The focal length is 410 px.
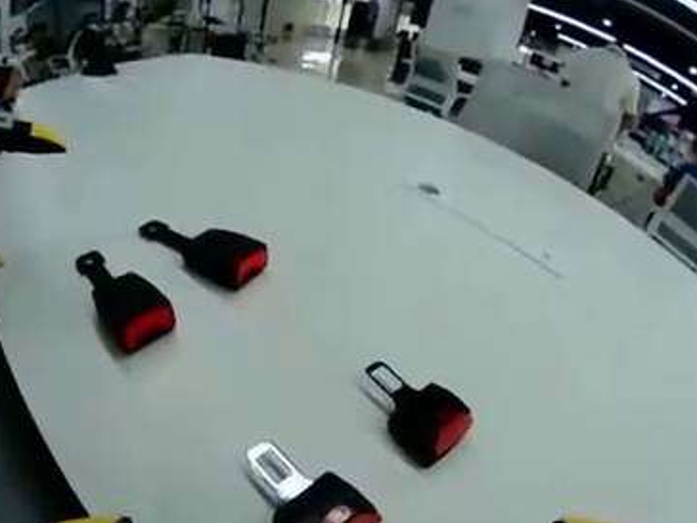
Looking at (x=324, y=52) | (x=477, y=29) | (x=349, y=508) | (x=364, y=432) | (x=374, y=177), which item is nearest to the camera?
(x=349, y=508)

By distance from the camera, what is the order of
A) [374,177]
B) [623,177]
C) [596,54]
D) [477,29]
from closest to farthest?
[374,177]
[596,54]
[623,177]
[477,29]

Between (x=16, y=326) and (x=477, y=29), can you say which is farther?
(x=477, y=29)

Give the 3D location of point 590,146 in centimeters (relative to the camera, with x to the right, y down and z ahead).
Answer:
(70.1, -37.1, 100.8)

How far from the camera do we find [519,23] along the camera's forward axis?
152.28 inches

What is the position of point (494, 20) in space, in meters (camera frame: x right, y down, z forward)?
(1.687, -2.882, 3.888)

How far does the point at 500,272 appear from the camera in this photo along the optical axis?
484 mm

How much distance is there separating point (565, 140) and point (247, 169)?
3.076 feet

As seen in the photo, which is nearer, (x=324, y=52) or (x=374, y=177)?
(x=374, y=177)

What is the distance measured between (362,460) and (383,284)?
0.198 metres

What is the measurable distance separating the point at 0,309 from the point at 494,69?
1.353 metres

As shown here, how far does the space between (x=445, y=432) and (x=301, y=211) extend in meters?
0.331

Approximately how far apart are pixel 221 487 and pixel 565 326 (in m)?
0.405

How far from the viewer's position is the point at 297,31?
5.064 metres

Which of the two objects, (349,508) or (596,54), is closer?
(349,508)

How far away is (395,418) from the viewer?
261 millimetres

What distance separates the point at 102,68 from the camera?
1.211 m

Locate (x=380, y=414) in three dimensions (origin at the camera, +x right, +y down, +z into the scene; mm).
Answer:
(24, 110, 277)

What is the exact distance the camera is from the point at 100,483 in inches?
7.32

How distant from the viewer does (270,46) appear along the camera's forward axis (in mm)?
5159

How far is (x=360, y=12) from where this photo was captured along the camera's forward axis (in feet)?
16.181

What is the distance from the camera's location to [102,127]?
0.702 meters

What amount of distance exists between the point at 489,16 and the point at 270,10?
2.904m
